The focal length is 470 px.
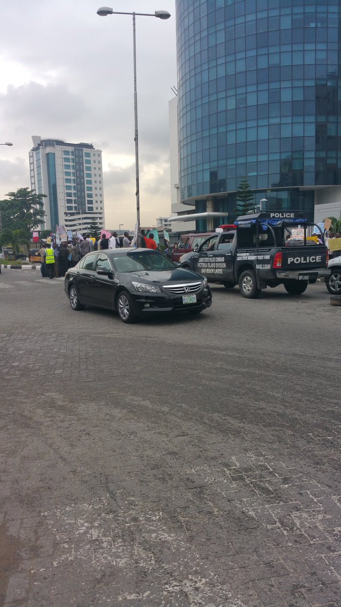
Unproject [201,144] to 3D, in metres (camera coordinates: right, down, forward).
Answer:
(4.63, -23.42, 70.12)

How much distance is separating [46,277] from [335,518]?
22.3 m

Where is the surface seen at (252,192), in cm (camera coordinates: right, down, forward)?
(1129, -1520, 6500)

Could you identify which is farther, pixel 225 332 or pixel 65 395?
pixel 225 332

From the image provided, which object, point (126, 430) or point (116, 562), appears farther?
point (126, 430)

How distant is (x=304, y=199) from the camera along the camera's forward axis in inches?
2557

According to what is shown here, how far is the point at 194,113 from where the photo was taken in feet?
232

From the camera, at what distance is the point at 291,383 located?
5750 mm

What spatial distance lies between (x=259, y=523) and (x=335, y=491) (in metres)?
0.69

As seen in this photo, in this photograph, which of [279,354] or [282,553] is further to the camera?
[279,354]

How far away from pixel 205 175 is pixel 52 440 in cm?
6948

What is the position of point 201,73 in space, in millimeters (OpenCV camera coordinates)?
(4470, -32771, 67688)

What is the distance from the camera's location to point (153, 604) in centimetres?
233

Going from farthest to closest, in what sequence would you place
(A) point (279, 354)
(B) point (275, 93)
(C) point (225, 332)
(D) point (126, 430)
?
(B) point (275, 93) > (C) point (225, 332) > (A) point (279, 354) > (D) point (126, 430)

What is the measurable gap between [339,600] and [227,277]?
1250 centimetres

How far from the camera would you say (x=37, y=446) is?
420 cm

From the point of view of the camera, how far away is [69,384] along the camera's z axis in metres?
6.06

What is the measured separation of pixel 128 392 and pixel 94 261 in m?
6.59

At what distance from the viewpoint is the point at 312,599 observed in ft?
7.70

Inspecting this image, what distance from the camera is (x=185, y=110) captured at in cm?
7288

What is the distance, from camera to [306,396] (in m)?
5.25

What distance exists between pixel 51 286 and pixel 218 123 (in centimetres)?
5485

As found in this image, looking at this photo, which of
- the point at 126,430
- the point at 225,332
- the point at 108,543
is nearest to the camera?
the point at 108,543
